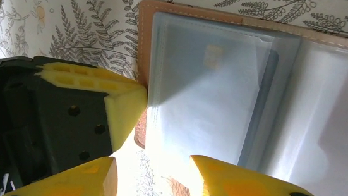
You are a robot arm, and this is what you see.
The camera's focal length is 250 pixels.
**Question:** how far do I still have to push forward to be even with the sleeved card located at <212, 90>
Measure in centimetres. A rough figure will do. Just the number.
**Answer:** 3

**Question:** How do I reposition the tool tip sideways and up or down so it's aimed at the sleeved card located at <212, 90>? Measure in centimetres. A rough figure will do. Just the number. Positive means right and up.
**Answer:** [+3, +2]

